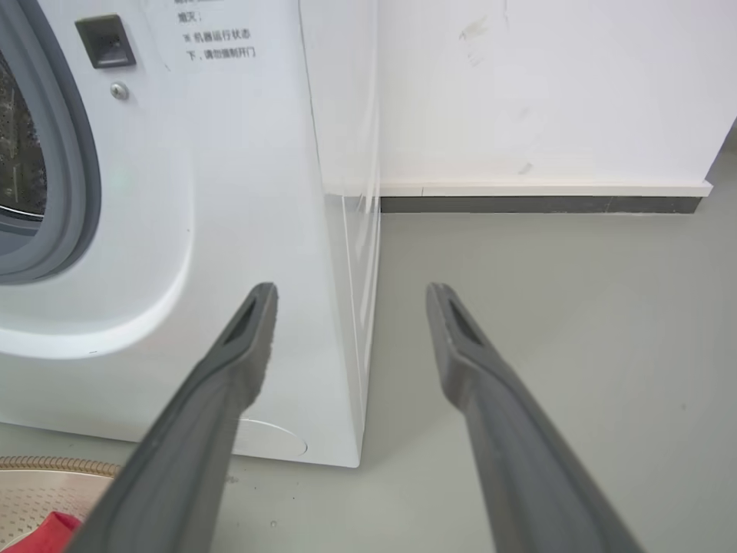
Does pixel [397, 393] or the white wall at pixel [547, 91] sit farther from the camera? the white wall at pixel [547, 91]
